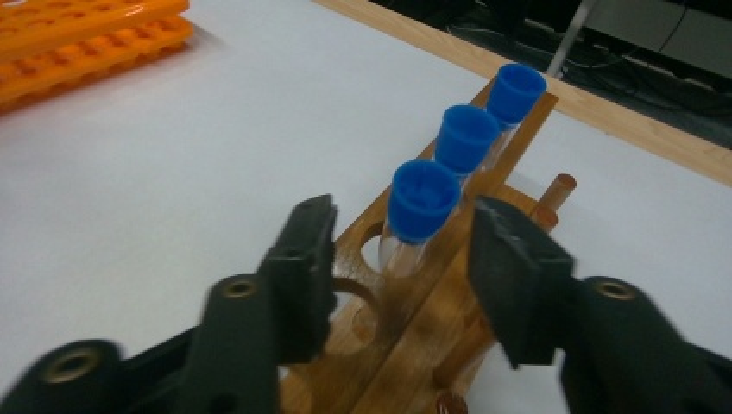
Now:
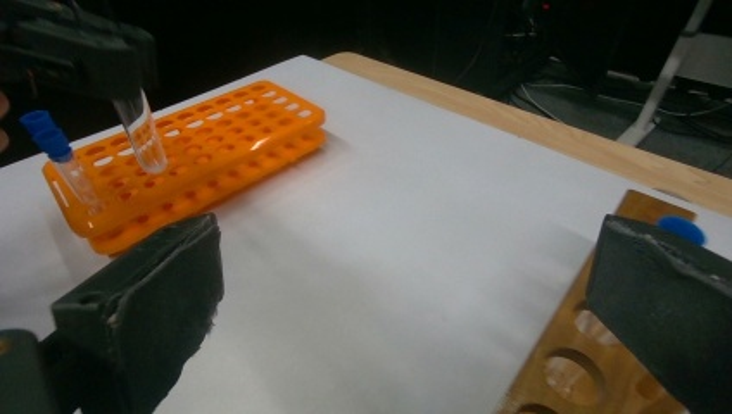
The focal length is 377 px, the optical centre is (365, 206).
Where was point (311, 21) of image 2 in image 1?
out of view
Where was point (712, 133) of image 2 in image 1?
[608, 85]
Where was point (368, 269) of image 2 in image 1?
[225, 173]
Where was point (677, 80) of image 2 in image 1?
[585, 32]
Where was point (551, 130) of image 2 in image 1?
[452, 46]
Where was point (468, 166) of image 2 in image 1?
[357, 72]
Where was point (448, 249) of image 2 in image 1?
[320, 152]
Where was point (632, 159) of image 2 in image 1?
hidden
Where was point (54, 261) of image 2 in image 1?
out of view
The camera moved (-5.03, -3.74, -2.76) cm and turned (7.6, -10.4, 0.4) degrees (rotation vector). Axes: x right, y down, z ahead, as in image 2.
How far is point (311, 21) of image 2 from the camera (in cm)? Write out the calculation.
In image 1: out of view, so can't triangulate
Depth ~ 139.7 cm
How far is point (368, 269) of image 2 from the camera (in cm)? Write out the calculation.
In image 1: (225, 173)
Lens distortion: small
With the camera's turn undone = (225, 173) rotated by (-7.6, 10.4, -0.4) degrees = (299, 224)
Parallax in x = 299 - 368 = -69 px
Pixels from centre = 299 - 365 = -66 px
Depth = (focal length * move right - pixels from centre * move ahead) / parallax = (377 * (-5.03) - (-66) * (-2.76)) / (-69) = (-1896.31 - 182.16) / (-69) = -2078.47 / (-69) = 30.1 cm
